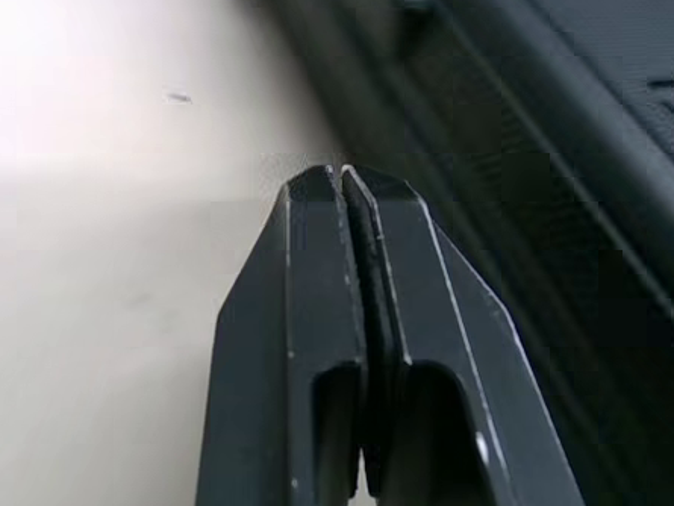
**Question:** What's the range from the camera to the surface at column 542, row 20? Report lengths in mm.
**Answer:** approx. 99 mm

**Question:** Calculate the distance from the surface at column 491, row 218 to the surface at column 332, row 211. Report lengths in mm.
**Answer:** approx. 39 mm

**Question:** what depth is the surface at column 491, row 218 at
Report lengths in mm.
**Answer:** approx. 100 mm

**Question:** How far off is the surface at column 464, row 21 from whoever took this picture? Report lengths in mm.
**Answer:** approx. 104 mm

**Question:** Straight-line distance, the surface at column 380, row 220 to the surface at column 542, row 20? Report lengths in mm.
**Answer:** approx. 54 mm

